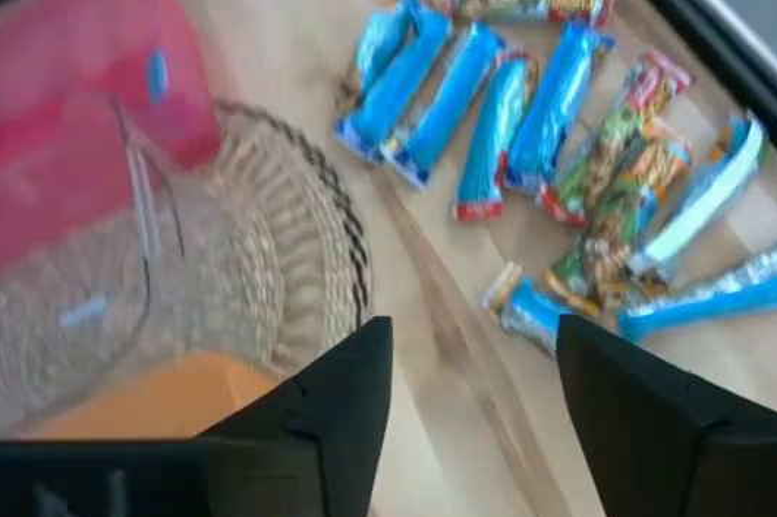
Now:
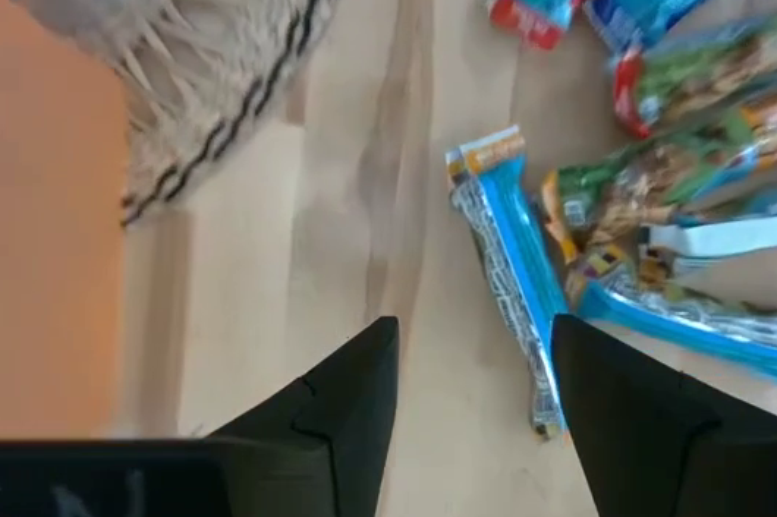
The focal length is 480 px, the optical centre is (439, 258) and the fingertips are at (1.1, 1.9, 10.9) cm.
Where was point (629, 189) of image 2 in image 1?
[597, 252]
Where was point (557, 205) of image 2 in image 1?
[565, 287]
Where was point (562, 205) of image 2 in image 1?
[567, 285]
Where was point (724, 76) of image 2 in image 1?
[600, 167]
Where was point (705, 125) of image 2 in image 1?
[611, 194]
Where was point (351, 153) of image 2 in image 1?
[425, 340]
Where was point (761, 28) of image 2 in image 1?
[598, 136]
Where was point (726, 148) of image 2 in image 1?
[630, 198]
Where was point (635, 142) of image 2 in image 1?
[582, 228]
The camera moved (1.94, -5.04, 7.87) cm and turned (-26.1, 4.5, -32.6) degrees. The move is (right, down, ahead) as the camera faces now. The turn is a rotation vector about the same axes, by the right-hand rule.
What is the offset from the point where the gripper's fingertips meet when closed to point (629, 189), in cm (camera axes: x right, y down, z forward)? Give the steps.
Match in image 1: (597, 252)
Lens distortion: small
Without the rotation = (597, 252) rotated by (26.1, -4.5, 32.6) degrees = (608, 117)
Shift in y = 117 - 189 = -72 px
Pixels from centre = 117 - 258 = -141 px
Depth = (focal length × move down - pixels from centre × move ahead) / shift = (480 × (-5.04) - (-141) × 7.87) / (-72) = (-2419.2 - (-1109.67)) / (-72) = -1309.53 / (-72) = 18.2 cm
Right of the camera = (x - centre x) × depth / focal length = (629 - 439) × 18.2 / 480 = 7.2 cm
Down from the camera = (y - centre y) × depth / focal length = (189 - 258) × 18.2 / 480 = -2.6 cm
Offset = (right, down, depth) - fingertips = (7.2, -2.6, 18.2) - (1.1, 1.9, 10.9) = (6.1, -4.5, 7.3) cm
Would the fingertips close on that exact spot? no
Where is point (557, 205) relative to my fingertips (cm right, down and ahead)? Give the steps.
Match in image 1: (565, 287)
Lens distortion: small
Without the rotation = (565, 287) rotated by (26.1, -4.5, 32.6) degrees = (558, 130)
Shift in y = 130 - 205 = -75 px
Pixels from centre = 130 - 258 = -128 px
Depth = (focal length × move down - pixels from centre × move ahead) / shift = (480 × (-5.04) - (-128) × 7.87) / (-75) = (-2419.2 - (-1007.36)) / (-75) = -1411.84 / (-75) = 18.8 cm
Right of the camera = (x - centre x) × depth / focal length = (557 - 439) × 18.8 / 480 = 4.6 cm
Down from the camera = (y - centre y) × depth / focal length = (205 - 258) × 18.8 / 480 = -2.1 cm
Offset = (right, down, depth) - fingertips = (4.6, -2.1, 18.8) - (1.1, 1.9, 10.9) = (3.5, -4.0, 7.9) cm
Would the fingertips close on that exact spot? no
